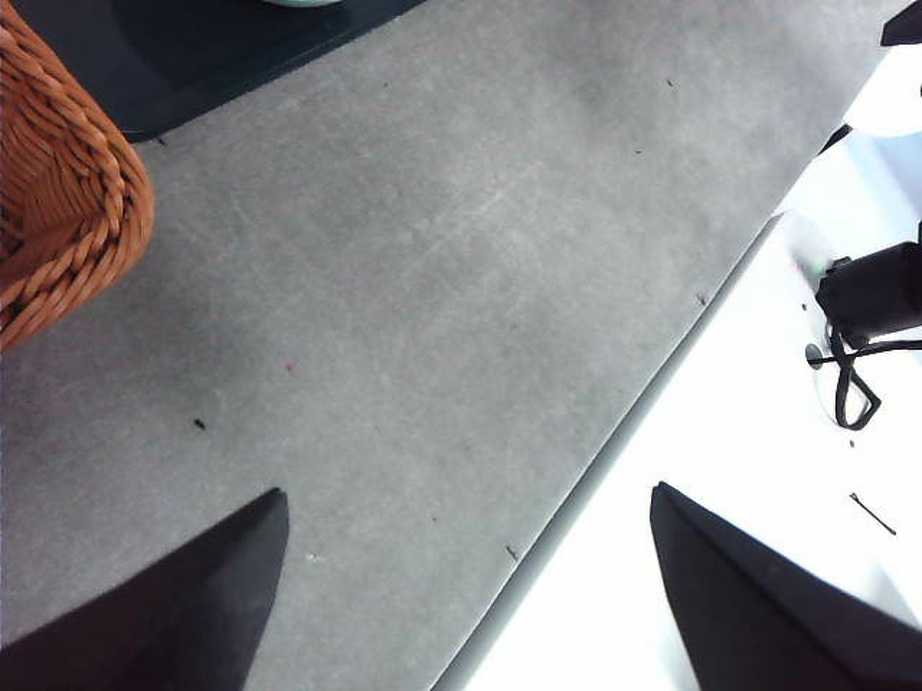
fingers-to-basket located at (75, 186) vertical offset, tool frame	up: 4.5 centimeters
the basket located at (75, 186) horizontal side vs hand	left
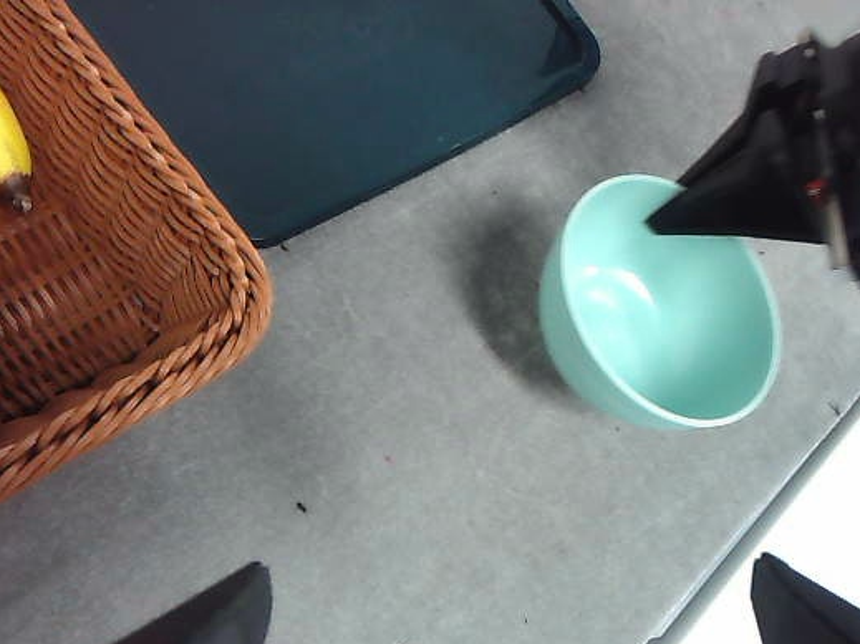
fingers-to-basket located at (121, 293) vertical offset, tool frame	up: 0.3 centimeters
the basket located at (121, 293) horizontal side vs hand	left
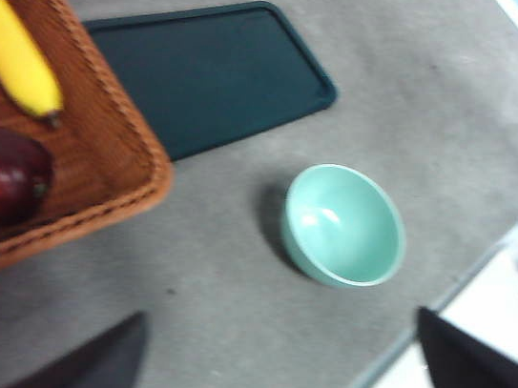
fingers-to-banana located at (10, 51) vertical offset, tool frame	up: 7.3 centimeters
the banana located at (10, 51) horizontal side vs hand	left
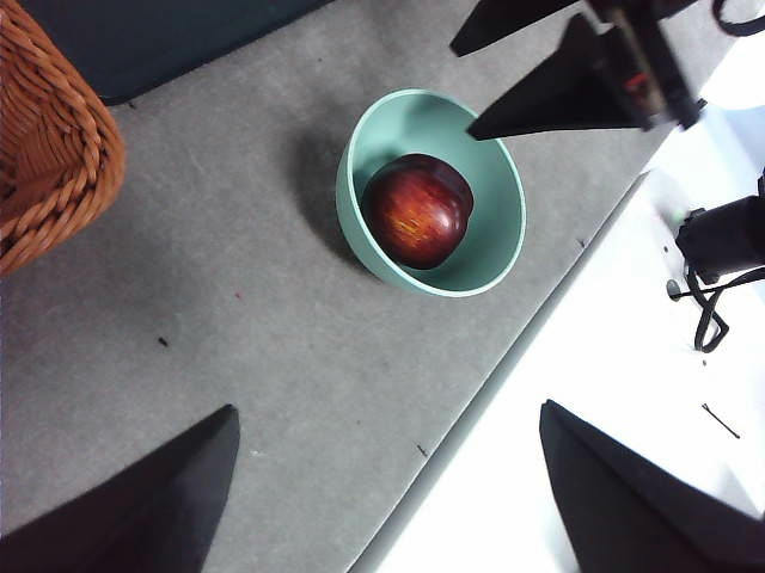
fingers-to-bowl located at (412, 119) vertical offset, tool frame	up: 5.1 centimeters
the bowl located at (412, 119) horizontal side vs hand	right
